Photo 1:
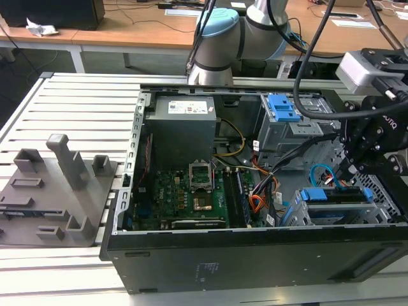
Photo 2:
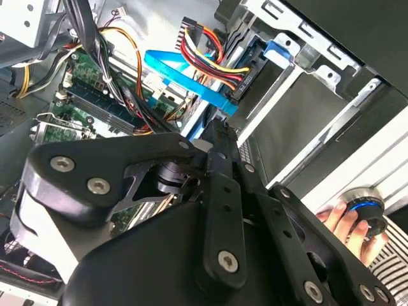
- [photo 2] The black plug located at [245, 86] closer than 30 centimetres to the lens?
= Yes.
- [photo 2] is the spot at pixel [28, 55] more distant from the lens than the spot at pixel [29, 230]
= Yes.
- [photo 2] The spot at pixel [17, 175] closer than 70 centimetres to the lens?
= Yes.
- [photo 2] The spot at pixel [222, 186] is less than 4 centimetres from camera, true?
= No.
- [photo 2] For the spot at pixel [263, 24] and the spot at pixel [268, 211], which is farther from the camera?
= spot at pixel [263, 24]
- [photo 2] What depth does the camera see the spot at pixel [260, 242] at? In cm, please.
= 8.4
